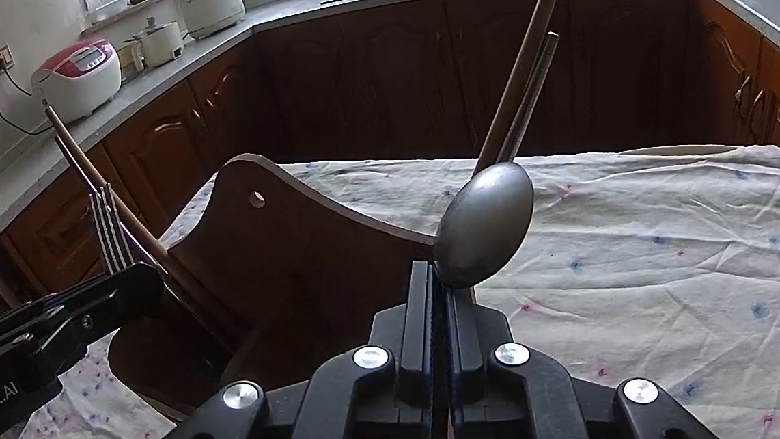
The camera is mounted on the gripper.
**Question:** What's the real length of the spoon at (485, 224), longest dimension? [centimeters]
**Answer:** 3.6 centimeters

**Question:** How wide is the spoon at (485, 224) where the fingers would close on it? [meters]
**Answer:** 0.021 meters

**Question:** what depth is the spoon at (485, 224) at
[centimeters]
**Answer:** 10.5 centimeters

